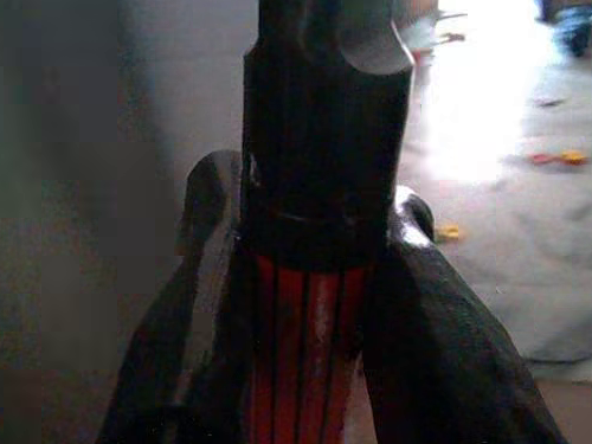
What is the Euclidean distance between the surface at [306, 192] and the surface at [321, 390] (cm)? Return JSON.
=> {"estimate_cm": 4.1}
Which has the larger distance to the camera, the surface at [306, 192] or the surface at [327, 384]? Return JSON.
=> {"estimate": "surface at [327, 384]"}
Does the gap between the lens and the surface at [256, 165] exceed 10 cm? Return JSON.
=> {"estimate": false}
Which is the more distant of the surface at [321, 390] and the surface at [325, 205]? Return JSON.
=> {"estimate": "surface at [321, 390]"}
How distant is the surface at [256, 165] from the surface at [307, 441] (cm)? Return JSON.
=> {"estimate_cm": 5.9}
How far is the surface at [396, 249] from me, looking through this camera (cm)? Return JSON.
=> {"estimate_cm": 8.1}
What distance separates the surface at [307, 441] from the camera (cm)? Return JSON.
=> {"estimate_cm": 9.7}
